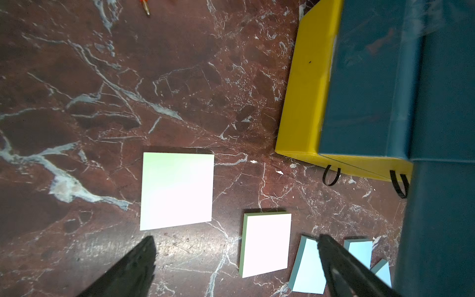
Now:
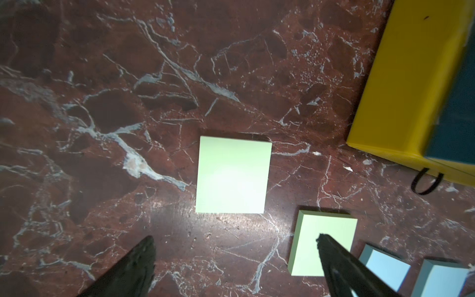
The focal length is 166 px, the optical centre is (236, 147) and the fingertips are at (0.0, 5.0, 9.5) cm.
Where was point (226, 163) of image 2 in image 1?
[171, 176]
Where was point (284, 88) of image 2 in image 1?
[221, 108]
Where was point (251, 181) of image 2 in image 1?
[197, 191]
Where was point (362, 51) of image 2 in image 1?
[278, 82]
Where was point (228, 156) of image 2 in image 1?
[173, 170]
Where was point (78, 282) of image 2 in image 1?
out of view
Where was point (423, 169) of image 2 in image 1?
[327, 166]
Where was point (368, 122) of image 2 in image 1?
[286, 133]
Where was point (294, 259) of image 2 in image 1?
[243, 262]
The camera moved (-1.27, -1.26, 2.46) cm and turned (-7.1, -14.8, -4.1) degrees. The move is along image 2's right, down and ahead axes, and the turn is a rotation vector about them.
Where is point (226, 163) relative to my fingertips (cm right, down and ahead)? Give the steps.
In image 1: (171, 176)
Lens distortion: small
Without the rotation = (171, 176) rotated by (7.1, 14.8, 4.1) degrees = (216, 151)
Parallax in y = 151 - 163 = -12 px
Pixels from centre = 151 - 147 = 4 px
Depth = (focal length * move down - pixels from centre * move ahead) / parallax = (166 * (-1.26) - 4 * 2.46) / (-12) = (-209.16 - 9.84) / (-12) = -219 / (-12) = 18.2 cm
Right of the camera ≈ -1.1 cm
Down from the camera ≈ 1.6 cm
Offset = (right, down, depth) - fingertips = (-1.1, 1.6, 18.2) - (0.0, 5.0, 9.5) = (-1.1, -3.4, 8.7) cm
Would closing now pinch that exact spot? no
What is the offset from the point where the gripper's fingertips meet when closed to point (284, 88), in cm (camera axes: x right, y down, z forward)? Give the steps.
In image 1: (221, 108)
Lens distortion: small
Without the rotation = (221, 108) rotated by (7.1, 14.8, 4.1) degrees = (268, 85)
Parallax in x = 268 - 284 = -16 px
Pixels from centre = 268 - 236 = 32 px
Depth = (focal length * move right - pixels from centre * move ahead) / parallax = (166 * (-1.27) - 32 * 2.46) / (-16) = (-210.82 - 78.72) / (-16) = -289.54 / (-16) = 18.1 cm
Right of the camera ≈ 5.2 cm
Down from the camera ≈ -6.1 cm
Offset = (right, down, depth) - fingertips = (5.2, -6.1, 18.1) - (0.0, 5.0, 9.5) = (5.2, -11.1, 8.6) cm
Would closing now pinch that exact spot? no
